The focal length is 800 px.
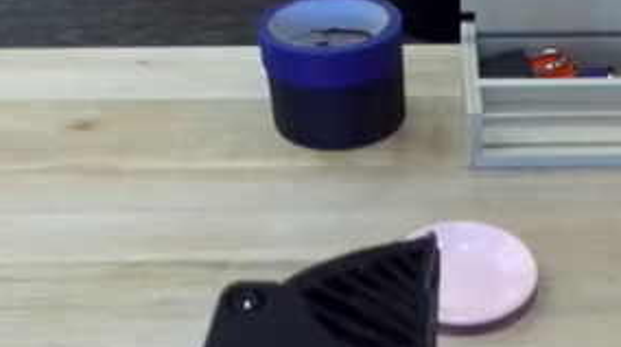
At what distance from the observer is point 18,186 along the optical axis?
54.3 centimetres

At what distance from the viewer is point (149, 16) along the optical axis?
2.572 meters

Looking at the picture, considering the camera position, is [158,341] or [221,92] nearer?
[158,341]

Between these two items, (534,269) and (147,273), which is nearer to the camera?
(534,269)

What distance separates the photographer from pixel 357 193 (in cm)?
49.7

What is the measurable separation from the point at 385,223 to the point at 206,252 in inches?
4.07

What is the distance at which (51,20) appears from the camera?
2593mm

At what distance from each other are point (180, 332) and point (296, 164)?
0.507 feet

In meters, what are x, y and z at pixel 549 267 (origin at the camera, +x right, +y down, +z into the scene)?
(0.131, 0.052, 0.422)

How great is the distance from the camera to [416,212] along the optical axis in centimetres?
47.4

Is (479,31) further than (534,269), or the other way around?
(479,31)

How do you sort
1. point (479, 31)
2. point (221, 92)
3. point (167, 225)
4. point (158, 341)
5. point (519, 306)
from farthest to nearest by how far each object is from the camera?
point (221, 92), point (479, 31), point (167, 225), point (158, 341), point (519, 306)

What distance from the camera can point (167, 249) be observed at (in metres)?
0.473

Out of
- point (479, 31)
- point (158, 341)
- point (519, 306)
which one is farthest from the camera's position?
point (479, 31)

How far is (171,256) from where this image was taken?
46.7 centimetres

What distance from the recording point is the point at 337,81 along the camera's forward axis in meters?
0.513

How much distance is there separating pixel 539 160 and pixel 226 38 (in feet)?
6.485

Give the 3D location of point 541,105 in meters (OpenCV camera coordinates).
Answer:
(0.151, -0.045, 0.508)

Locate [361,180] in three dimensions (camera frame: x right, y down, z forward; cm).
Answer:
(3.3, 0.4, 50.7)

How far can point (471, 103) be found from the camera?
49.3 centimetres

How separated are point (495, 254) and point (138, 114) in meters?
0.297

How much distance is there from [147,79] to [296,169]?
0.592ft

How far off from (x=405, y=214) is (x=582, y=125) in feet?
0.458
